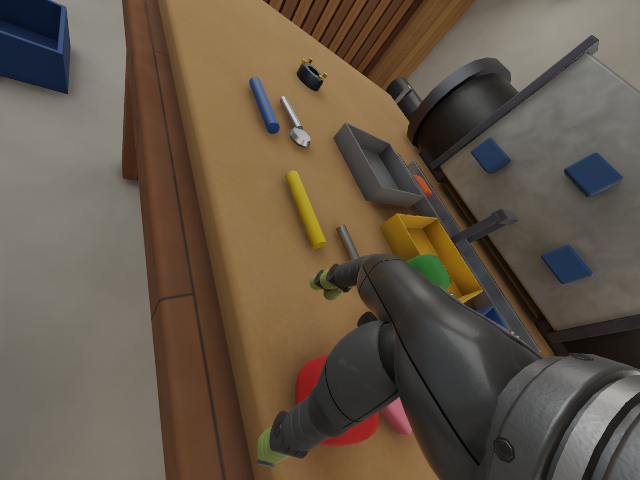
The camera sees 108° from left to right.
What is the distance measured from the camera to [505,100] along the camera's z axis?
73.2 centimetres

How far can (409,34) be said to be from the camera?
9.576 ft

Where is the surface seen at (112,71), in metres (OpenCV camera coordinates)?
(-1.125, -0.914, 1.271)

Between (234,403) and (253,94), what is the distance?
45.6cm

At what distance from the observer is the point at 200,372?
0.706 feet

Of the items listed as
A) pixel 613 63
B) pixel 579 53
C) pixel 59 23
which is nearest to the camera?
pixel 579 53

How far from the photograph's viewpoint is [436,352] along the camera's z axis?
0.231ft

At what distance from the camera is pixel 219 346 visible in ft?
0.770

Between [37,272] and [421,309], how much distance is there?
1.105m

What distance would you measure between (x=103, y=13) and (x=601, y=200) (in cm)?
256.6

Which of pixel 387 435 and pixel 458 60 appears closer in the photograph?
pixel 387 435

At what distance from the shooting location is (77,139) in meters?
0.985

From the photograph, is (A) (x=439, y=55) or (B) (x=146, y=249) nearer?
(B) (x=146, y=249)

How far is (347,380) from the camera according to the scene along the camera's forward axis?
91mm

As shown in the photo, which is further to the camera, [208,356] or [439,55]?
[439,55]

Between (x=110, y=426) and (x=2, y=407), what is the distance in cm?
23.4

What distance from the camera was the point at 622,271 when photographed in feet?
1.751

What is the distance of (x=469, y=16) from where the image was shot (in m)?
2.742

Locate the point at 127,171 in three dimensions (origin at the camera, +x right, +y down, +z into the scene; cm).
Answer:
(-80.9, -28.8, 98.5)

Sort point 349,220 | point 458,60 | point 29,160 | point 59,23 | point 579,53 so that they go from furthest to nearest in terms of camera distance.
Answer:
point 458,60
point 59,23
point 29,160
point 579,53
point 349,220

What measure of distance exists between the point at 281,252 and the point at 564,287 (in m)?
0.755

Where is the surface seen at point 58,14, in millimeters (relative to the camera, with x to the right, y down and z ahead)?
(-1205, -1039, 1080)

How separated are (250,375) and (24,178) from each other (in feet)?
3.923
